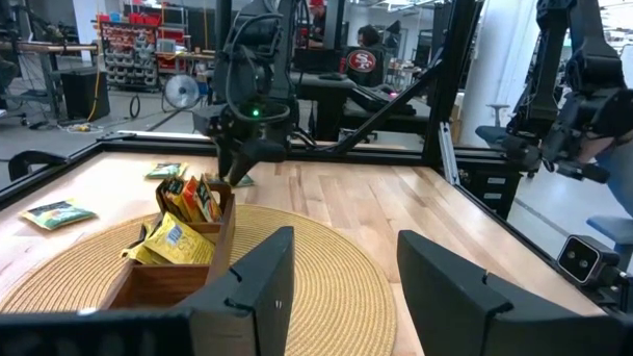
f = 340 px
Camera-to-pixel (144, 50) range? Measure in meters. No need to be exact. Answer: 3.81
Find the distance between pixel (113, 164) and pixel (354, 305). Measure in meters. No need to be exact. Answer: 0.50
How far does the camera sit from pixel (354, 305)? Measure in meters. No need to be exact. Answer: 0.33
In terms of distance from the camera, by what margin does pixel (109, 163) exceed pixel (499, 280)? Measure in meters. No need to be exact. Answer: 0.53
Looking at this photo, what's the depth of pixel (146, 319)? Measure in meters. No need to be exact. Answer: 0.04
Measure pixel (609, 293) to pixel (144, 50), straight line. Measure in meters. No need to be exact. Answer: 4.40
